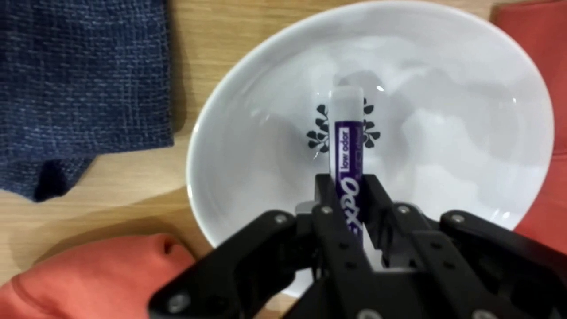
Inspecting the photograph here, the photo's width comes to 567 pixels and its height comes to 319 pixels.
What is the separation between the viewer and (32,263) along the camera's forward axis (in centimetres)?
24.5

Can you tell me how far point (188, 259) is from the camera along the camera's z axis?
0.713 ft

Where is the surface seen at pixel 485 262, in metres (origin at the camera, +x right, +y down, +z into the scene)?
(0.067, 0.034, 0.109)

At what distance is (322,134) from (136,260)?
0.461 feet

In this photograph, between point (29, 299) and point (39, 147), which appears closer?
point (39, 147)

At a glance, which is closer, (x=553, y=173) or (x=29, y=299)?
(x=553, y=173)

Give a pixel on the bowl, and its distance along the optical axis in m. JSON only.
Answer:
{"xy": [248, 132], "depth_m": 0.167}

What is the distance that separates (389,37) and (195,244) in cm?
18.7

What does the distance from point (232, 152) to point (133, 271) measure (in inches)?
4.40

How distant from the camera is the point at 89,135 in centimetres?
16.7

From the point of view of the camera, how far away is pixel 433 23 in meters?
0.106

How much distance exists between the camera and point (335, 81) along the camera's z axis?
170mm

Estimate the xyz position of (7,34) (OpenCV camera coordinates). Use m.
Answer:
(-0.126, -0.057, 0.148)

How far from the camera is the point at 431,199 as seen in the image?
0.182 meters

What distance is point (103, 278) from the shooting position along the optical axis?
0.207 metres

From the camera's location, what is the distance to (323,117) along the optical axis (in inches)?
7.25

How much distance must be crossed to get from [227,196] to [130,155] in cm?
8.1

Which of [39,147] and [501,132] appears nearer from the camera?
[501,132]
